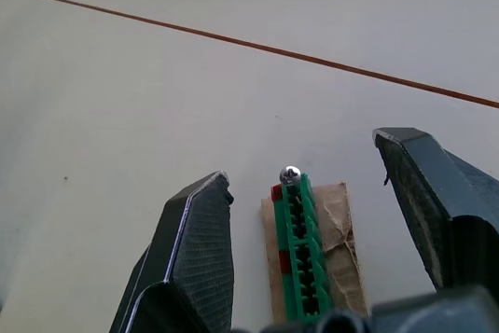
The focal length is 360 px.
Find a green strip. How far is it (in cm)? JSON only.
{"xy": [302, 248], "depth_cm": 9.7}
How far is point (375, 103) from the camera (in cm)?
13.2
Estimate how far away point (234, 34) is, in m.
0.164
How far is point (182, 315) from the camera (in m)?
0.067
